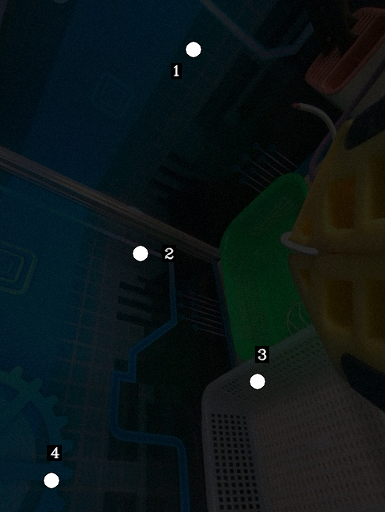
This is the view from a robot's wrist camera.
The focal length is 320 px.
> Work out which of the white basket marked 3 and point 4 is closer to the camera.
Point 4
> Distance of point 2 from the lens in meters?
0.857 meters
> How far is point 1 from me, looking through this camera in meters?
0.644 meters
